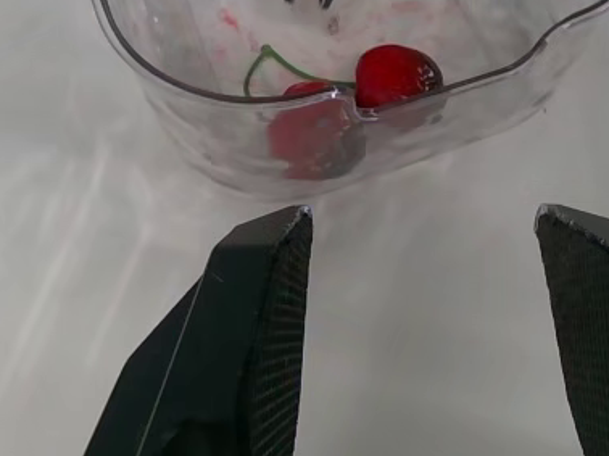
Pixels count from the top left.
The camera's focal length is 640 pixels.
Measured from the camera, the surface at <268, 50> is 9.3 inches away.
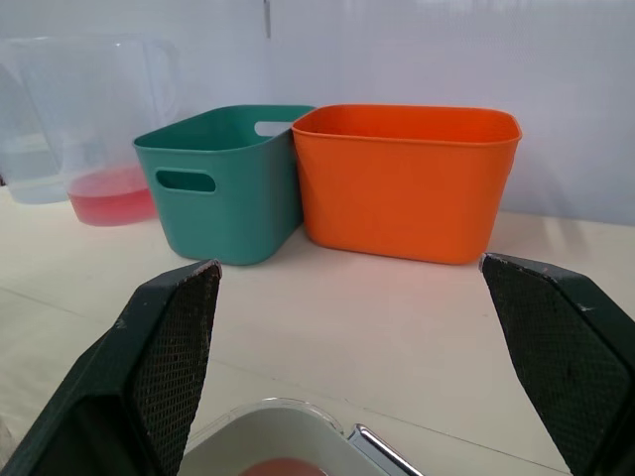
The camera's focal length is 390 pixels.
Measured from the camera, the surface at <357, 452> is 7.7 inches away.
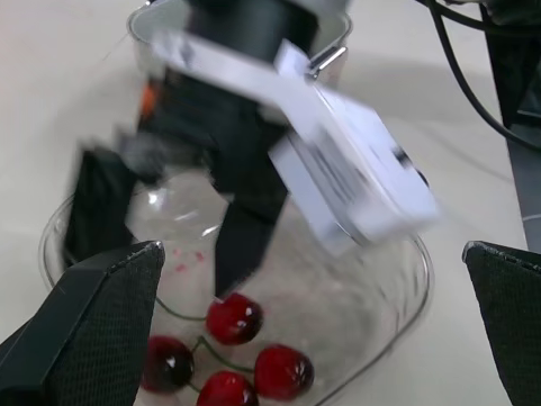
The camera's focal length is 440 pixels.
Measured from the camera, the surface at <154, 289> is 3.8 inches away.
